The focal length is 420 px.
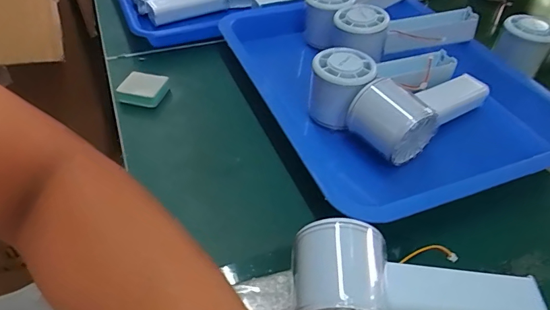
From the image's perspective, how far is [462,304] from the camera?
0.247 m

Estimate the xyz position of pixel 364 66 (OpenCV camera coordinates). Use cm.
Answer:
(7.9, -7.8, 37.1)

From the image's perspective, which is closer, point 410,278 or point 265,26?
point 410,278

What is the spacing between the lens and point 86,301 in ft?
0.701

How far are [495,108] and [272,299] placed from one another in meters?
0.302

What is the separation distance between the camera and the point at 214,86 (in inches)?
17.81

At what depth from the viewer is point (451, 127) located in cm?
39.5

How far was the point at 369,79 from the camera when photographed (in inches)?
14.39

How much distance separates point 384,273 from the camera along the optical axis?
0.836 ft

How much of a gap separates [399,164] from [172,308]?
0.230 meters

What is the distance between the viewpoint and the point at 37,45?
20.56 inches

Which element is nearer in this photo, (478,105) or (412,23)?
(478,105)

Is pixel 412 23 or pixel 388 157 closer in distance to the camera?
pixel 388 157

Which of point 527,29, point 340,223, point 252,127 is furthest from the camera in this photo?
point 527,29

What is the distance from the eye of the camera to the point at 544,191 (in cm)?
36.3

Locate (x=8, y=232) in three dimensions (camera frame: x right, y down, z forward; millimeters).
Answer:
(-143, 41, 226)

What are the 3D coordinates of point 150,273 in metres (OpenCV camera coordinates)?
(-0.063, 0.060, 0.213)

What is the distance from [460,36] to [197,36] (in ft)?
0.994

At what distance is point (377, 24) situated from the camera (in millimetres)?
430

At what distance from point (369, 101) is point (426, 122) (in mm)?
51

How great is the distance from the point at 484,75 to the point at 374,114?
158mm

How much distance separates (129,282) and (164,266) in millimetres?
18

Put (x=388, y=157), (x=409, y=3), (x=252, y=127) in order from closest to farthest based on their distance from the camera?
(x=388, y=157) → (x=252, y=127) → (x=409, y=3)
